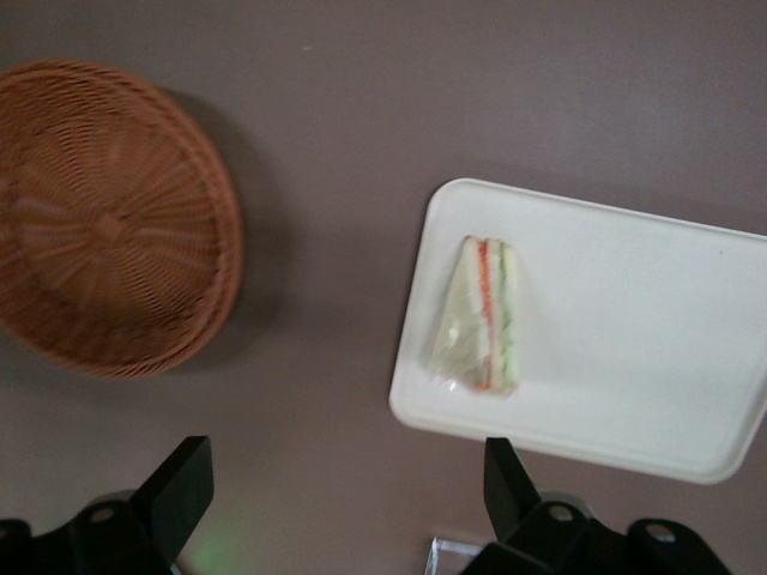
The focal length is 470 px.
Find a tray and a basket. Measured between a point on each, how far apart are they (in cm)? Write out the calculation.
Tray: at (636, 336), depth ≈ 46.6 cm
Basket: at (102, 221), depth ≈ 46.1 cm
Difference across the image ≈ 54.8 cm
Depth difference = 46.6 − 46.1 = 0.5 cm
Straight-line distance = √(difference across the image² + depth difference²) = √(54.8² + 0.5²) = 54.8 cm
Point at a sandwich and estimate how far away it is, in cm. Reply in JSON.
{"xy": [483, 318], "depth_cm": 46.0}
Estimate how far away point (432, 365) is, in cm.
48.9
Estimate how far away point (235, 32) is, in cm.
41.5
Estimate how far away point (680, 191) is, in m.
0.42
